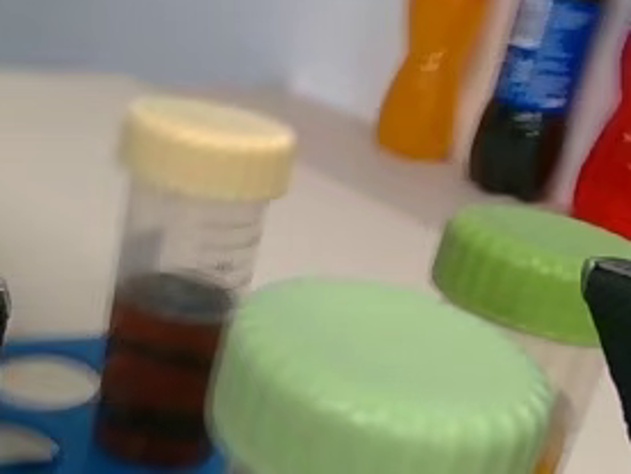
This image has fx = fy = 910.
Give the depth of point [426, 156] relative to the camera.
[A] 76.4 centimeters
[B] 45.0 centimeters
[A] 76.4 centimeters

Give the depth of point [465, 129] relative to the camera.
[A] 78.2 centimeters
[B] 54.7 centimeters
[A] 78.2 centimeters

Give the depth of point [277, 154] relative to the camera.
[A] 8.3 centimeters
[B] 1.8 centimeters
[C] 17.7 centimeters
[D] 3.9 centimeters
[C] 17.7 centimeters

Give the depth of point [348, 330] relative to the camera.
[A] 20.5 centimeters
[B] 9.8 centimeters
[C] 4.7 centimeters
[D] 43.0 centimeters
[B] 9.8 centimeters

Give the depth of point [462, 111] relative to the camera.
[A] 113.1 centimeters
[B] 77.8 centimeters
[B] 77.8 centimeters

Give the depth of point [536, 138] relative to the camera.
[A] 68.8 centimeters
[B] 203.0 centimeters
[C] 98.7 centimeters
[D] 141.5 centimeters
[A] 68.8 centimeters

